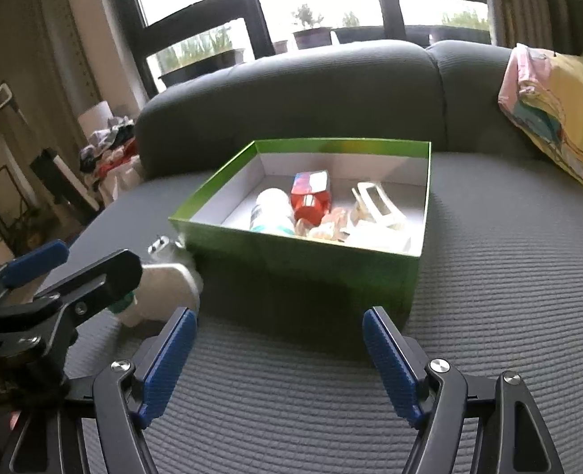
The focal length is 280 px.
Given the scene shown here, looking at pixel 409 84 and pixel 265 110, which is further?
pixel 265 110

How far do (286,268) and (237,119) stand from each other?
0.431 meters

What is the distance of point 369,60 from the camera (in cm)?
45.0

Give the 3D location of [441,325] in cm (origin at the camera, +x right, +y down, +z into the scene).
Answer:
(12.8, 7.4, 20.0)

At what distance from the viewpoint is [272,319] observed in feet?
0.815

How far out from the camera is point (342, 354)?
0.206 m

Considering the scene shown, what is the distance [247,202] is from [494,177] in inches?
15.75

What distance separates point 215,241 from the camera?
0.287 metres

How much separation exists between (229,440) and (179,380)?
0.077 m

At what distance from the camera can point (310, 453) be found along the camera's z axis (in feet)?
0.484

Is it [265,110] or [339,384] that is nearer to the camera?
[339,384]

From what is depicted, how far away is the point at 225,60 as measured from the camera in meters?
1.110

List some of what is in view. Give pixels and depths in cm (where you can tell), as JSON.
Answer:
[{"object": "red packet", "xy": [311, 196], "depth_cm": 32.9}, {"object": "beige oval case", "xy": [168, 287], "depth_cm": 25.3}, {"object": "green box", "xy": [305, 260], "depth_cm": 24.0}, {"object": "folded colourful cloth", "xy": [576, 110]}, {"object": "white bottle", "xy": [272, 209], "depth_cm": 29.8}]

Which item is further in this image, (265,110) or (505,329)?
(265,110)

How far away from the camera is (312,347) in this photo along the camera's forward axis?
0.714ft

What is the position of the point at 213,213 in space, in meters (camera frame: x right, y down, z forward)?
(-0.108, -0.033, 0.373)

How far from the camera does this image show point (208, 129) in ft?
1.929

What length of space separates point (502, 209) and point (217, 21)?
50.22 inches
